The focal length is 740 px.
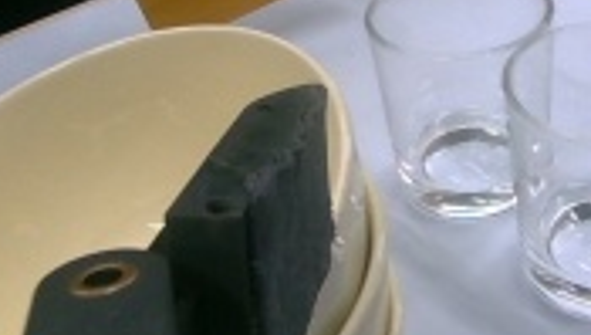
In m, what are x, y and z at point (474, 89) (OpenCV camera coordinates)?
(0.065, -0.028, 0.259)

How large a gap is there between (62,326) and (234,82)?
0.492 feet

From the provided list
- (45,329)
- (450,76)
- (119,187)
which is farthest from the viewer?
(450,76)

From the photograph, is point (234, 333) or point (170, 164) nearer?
point (234, 333)

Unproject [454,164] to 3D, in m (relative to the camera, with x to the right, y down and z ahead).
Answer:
(0.062, -0.001, 0.285)

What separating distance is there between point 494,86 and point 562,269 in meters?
0.07

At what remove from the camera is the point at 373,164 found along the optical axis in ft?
1.14

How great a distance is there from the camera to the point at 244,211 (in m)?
0.07

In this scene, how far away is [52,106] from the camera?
8.67 inches

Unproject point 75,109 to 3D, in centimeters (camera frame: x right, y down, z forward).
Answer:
(-6.0, -1.7, 22.2)

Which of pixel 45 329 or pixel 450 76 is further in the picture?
pixel 450 76

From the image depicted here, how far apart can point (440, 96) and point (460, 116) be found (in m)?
0.01

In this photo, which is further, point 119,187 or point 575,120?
point 575,120

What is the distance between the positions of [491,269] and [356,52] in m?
0.18

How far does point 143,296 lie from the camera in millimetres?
70

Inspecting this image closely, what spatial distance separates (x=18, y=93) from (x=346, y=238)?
0.358 feet

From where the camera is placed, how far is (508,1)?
290mm

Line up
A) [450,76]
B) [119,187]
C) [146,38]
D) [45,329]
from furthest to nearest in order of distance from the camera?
[450,76] > [119,187] > [146,38] > [45,329]

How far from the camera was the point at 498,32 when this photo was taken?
11.82 inches

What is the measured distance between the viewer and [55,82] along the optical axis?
8.59 inches

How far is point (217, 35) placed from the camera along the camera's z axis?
0.20m

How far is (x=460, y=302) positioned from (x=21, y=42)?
0.36 meters

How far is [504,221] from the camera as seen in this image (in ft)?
0.98
